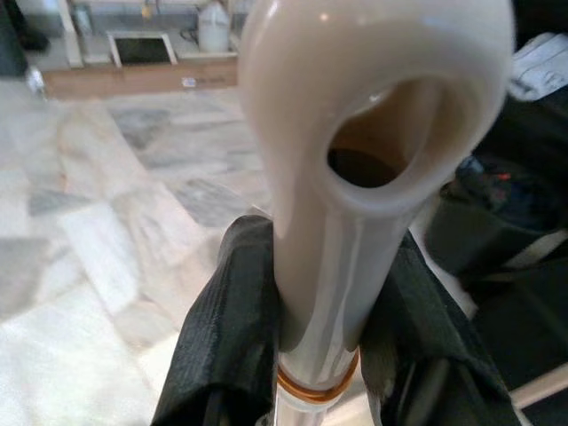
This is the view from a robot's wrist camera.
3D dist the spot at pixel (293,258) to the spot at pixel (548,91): 1103 mm.
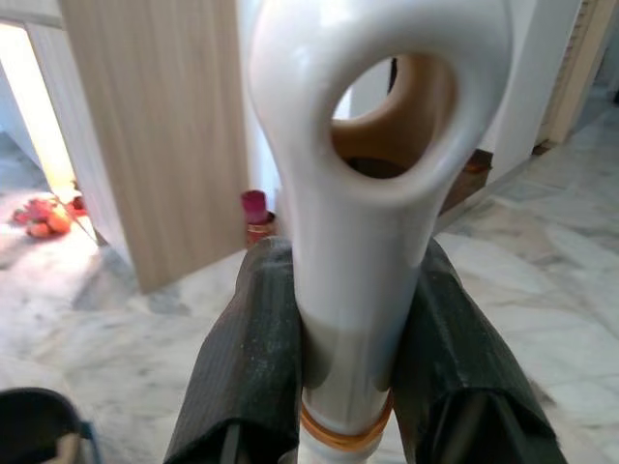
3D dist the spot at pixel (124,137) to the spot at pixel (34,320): 606 mm.
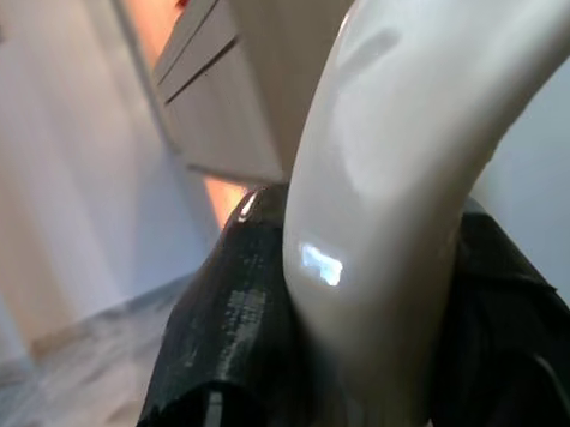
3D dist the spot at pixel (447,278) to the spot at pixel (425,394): 18 mm.
